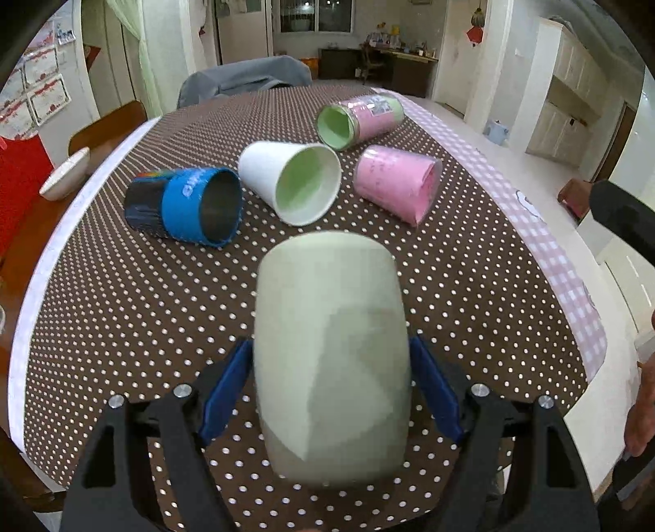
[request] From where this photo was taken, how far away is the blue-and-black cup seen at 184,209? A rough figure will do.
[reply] 6 in
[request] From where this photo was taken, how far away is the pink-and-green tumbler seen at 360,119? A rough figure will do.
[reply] 11 in
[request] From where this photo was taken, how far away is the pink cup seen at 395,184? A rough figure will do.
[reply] 8 in
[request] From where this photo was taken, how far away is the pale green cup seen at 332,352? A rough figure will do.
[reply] 3 in
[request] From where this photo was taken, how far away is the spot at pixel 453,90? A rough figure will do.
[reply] 107 in
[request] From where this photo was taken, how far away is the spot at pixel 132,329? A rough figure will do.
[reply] 6 in
